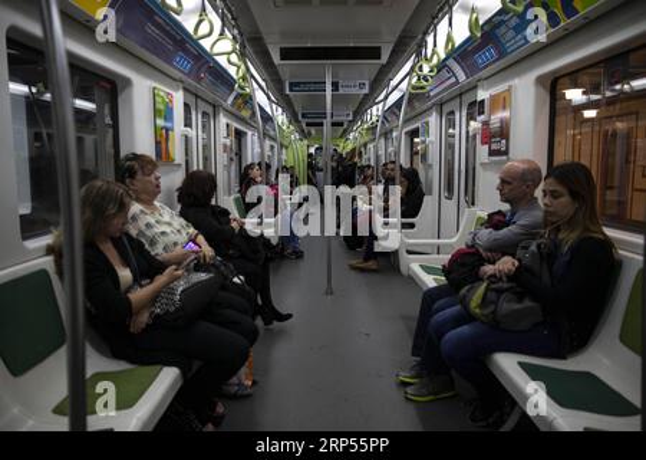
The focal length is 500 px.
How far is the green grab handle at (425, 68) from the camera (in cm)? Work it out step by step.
Opposite edges: (414, 67), (436, 67)
Real size ~ 21.5 cm
Size in pixels = 436 - 414 = 22 px
Depth = focal length * real size / size in pixels = 500 * 21.5 / 22 = 488.6 cm
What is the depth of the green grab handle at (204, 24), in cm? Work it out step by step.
Opposite edges: (202, 12), (202, 39)
Real size ~ 17.1 cm
Size in pixels = 39 - 12 = 27 px
Depth = focal length * real size / size in pixels = 500 * 17.1 / 27 = 316.7 cm
